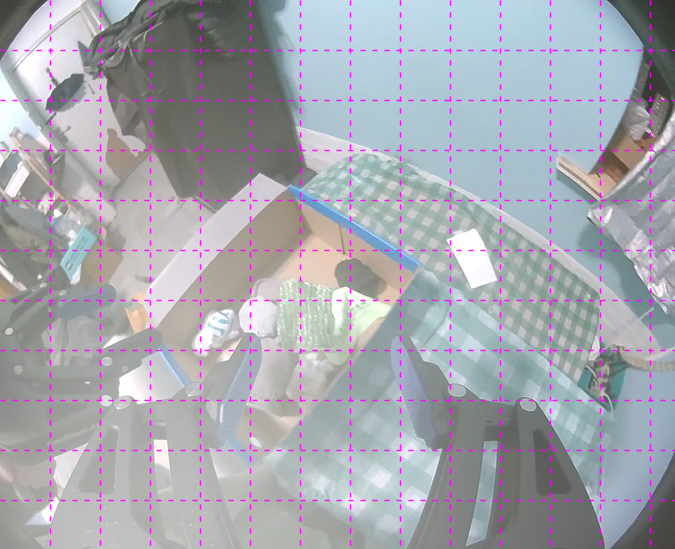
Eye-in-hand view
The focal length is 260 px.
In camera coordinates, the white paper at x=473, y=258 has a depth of 0.732 m.
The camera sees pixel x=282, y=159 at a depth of 1.129 m.
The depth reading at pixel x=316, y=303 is 0.355 m.
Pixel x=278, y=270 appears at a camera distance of 0.441 m.
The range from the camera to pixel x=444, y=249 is 0.778 m.
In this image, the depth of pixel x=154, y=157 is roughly 2.030 m.
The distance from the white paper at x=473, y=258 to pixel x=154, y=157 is 2.806 m.
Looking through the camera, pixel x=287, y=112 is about 0.979 m away.
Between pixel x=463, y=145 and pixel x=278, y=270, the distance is 0.669 m.
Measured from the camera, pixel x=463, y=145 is 0.653 m away.
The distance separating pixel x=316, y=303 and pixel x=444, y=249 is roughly 0.591 m.
